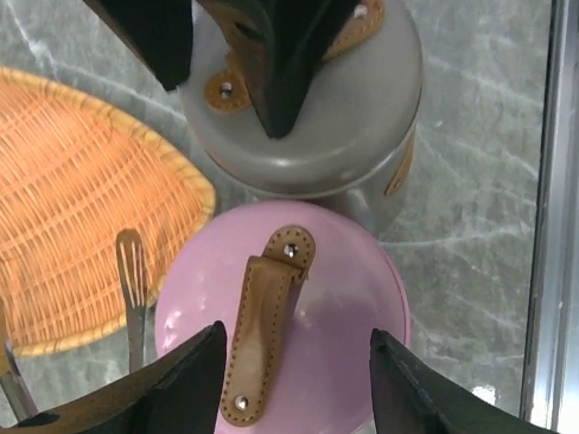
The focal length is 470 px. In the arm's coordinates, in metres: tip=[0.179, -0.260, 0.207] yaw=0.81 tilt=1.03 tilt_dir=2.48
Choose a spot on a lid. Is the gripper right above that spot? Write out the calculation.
Lid: at (347, 294)
Spot straight below the gripper: (313, 340)
Offset right in the picture ≈ 0.012 m
Offset up in the picture ≈ 0.017 m
Picture right, in the arm's axes = (cos(yaw), sin(yaw)) = (cos(0.81), sin(0.81)) = (0.689, 0.724)
Picture up, in the arm's axes = (-sin(yaw), cos(yaw)) = (-0.724, 0.689)
Move = offset right · picture right + offset up · picture up = 0.012 · (0.689, 0.724) + 0.017 · (-0.724, 0.689) = (-0.004, 0.020) m
Goal = tip + move = (0.179, -0.260) + (-0.004, 0.020) = (0.175, -0.240) m
Length of the move = √((-0.004)² + 0.020²) = 0.02040 m
Lined up (within 0.02 m)? 0.02040 ≥ 0.02, so no
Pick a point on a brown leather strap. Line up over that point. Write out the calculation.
Brown leather strap: at (278, 270)
Spot straight below the gripper: (313, 340)
Offset right in the picture ≈ -0.012 m
Offset up in the picture ≈ 0.026 m
Picture right, in the arm's axes = (cos(yaw), sin(yaw)) = (cos(0.81), sin(0.81)) = (0.689, 0.724)
Picture up, in the arm's axes = (-sin(yaw), cos(yaw)) = (-0.724, 0.689)
Move = offset right · picture right + offset up · picture up = -0.012 · (0.689, 0.724) + 0.026 · (-0.724, 0.689) = (-0.027, 0.009) m
Goal = tip + move = (0.179, -0.260) + (-0.027, 0.009) = (0.152, -0.251) m
Length of the move = √((-0.027)² + 0.009²) = 0.028 m
Already lined up (within 0.02 m)? 0.028 ≥ 0.02, so no
